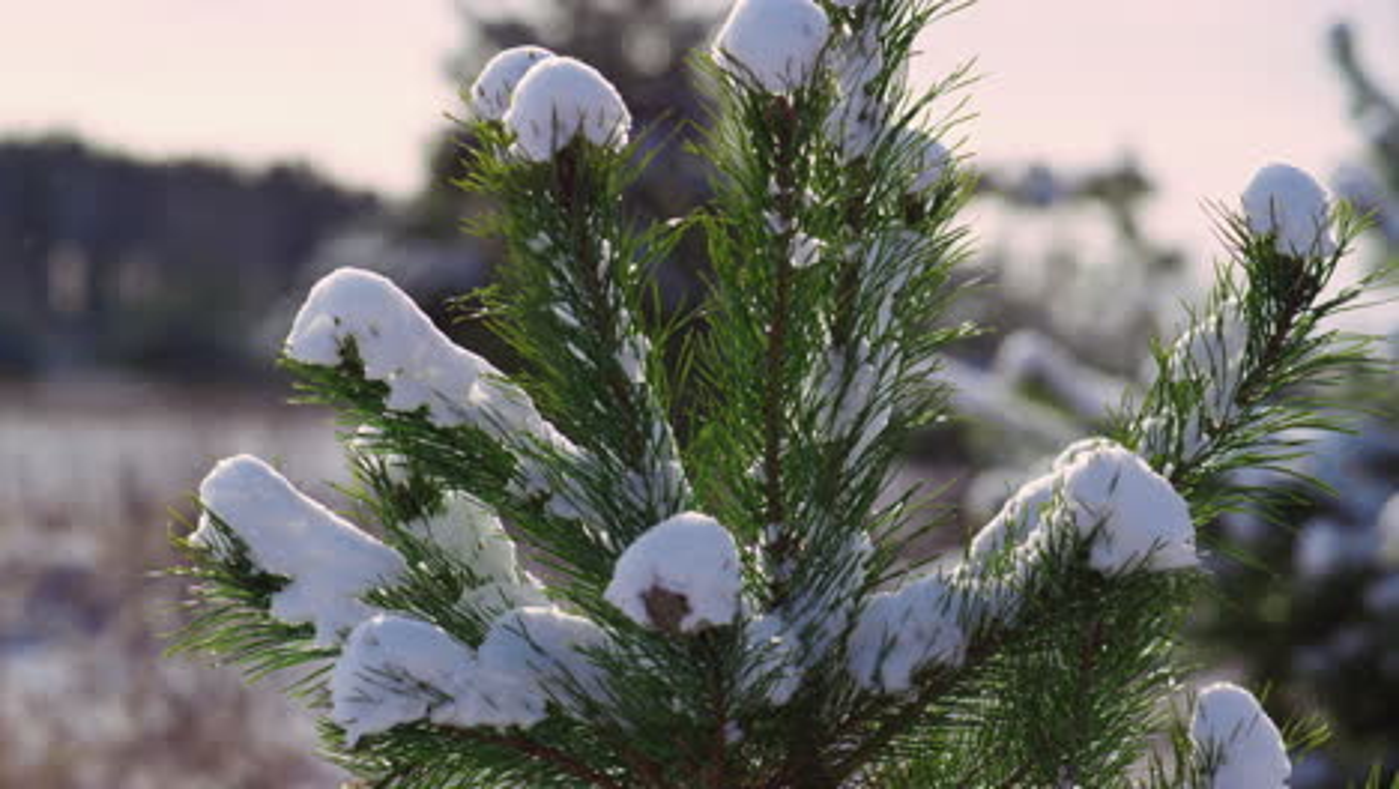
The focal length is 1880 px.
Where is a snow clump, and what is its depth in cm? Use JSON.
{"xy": [464, 673], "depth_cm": 84.3}
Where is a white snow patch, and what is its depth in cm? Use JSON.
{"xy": [411, 357], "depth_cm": 90.5}
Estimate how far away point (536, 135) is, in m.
0.843
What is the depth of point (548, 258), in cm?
88.8
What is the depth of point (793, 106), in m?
0.847
